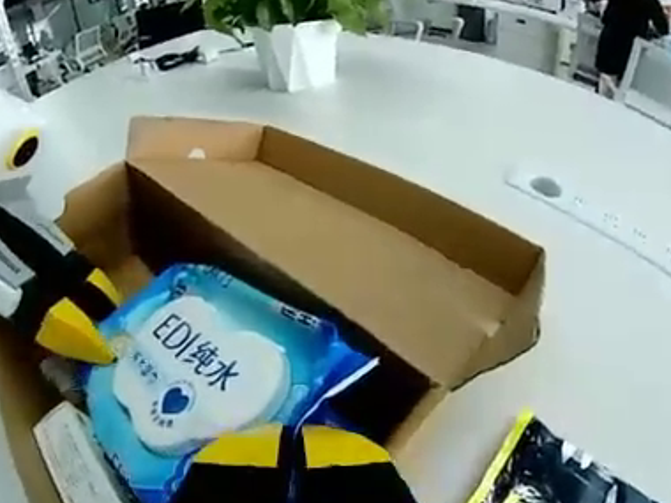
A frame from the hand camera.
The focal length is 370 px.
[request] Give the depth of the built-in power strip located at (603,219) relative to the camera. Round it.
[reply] 33 centimeters
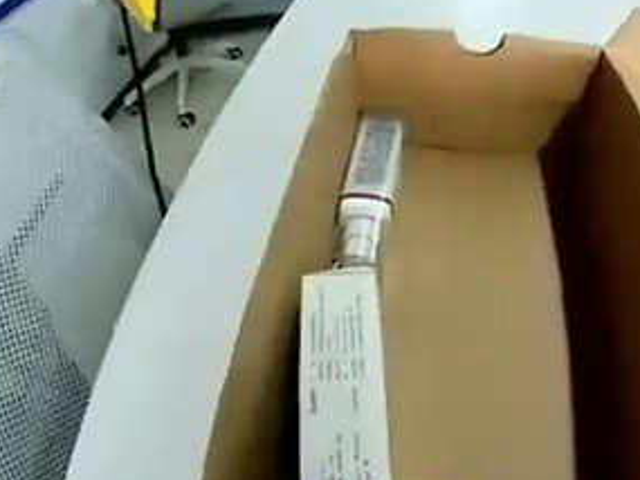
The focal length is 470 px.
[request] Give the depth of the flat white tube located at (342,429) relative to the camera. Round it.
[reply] 13 centimeters
